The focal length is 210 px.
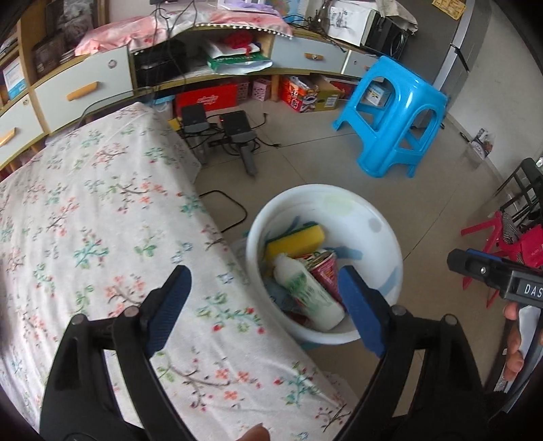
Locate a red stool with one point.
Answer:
(481, 227)

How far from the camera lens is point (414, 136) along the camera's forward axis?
828 mm

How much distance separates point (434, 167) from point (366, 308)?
1.426 meters

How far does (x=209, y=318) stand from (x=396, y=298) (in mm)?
194

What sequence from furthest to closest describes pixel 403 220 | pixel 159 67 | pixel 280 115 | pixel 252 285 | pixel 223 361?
1. pixel 280 115
2. pixel 403 220
3. pixel 159 67
4. pixel 252 285
5. pixel 223 361

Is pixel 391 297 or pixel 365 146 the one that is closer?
pixel 391 297

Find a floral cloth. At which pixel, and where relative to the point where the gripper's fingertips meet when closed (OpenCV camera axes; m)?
(101, 203), offset (-0.181, -0.046, 0.052)

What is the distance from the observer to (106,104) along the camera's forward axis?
489 mm

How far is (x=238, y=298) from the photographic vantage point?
0.159 metres

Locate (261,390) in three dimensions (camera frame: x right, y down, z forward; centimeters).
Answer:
(-0.1, 13.6, 11.7)

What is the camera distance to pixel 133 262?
0.159 meters

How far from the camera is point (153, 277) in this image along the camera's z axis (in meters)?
0.156

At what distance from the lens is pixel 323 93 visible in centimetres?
90.6

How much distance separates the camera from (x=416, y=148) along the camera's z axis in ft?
2.550

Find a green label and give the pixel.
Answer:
[309, 291]

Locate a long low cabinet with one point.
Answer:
(81, 91)

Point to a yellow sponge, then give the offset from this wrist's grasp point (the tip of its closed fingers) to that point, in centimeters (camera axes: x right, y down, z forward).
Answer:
(295,243), offset (4.5, 0.7, 15.8)

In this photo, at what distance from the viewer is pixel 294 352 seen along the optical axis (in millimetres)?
141

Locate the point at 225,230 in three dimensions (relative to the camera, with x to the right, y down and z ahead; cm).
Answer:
(-10.2, 4.4, 54.8)

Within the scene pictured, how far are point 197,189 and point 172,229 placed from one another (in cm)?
44.5

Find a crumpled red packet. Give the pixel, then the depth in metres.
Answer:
(325, 271), 0.254 metres

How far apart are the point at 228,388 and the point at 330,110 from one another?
122.1cm

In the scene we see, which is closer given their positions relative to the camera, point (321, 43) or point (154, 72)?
point (154, 72)
